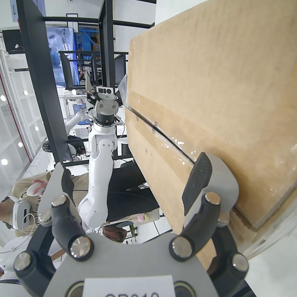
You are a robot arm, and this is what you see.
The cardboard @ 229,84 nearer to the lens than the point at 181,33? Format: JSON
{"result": true}
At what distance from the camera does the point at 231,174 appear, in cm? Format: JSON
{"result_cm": 8.3}
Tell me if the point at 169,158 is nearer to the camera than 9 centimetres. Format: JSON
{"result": false}
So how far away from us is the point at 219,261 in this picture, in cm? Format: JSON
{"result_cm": 7.0}
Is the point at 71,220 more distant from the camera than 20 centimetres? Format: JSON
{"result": false}
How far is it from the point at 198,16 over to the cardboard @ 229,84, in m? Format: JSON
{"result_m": 0.064}
